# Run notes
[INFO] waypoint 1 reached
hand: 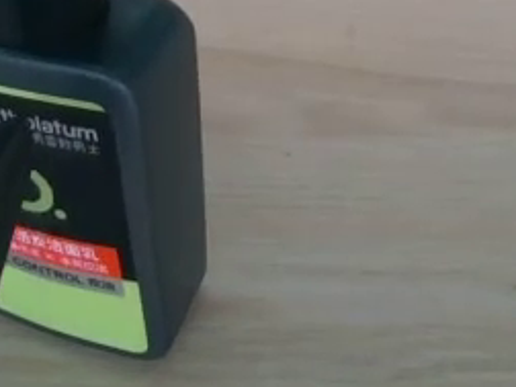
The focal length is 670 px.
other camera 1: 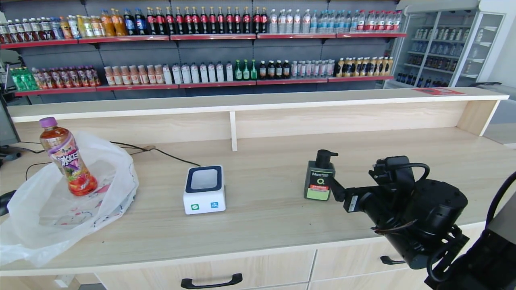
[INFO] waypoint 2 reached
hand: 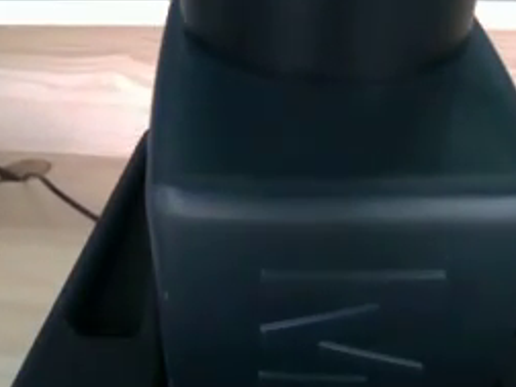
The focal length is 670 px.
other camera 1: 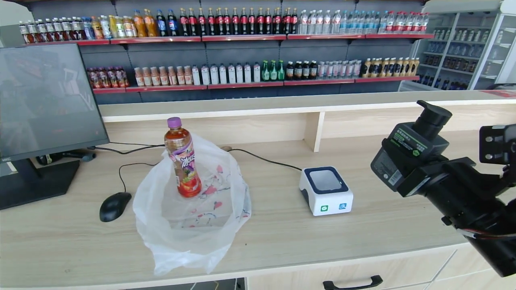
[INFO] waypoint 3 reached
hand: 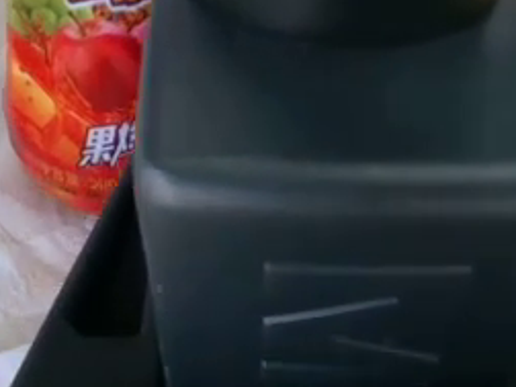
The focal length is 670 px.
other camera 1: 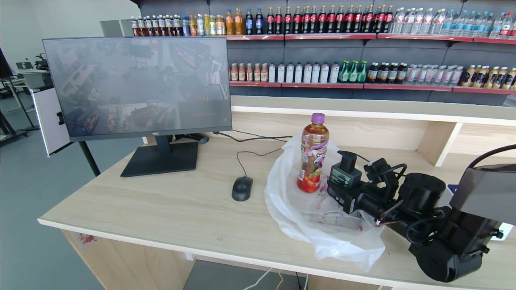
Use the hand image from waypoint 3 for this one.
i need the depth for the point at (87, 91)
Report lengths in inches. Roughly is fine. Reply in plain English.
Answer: Approximately 6 inches.
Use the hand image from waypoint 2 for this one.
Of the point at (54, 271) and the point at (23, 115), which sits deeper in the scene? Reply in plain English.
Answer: I think the point at (23, 115).
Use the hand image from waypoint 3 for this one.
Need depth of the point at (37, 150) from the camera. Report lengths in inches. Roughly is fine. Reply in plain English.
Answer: Roughly 6 inches from the viewpoint.
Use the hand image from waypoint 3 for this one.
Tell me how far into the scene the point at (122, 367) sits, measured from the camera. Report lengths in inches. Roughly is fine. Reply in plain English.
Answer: 3 inches.
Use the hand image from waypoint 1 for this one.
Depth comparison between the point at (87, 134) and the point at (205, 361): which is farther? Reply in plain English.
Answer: The point at (205, 361), I'd say.
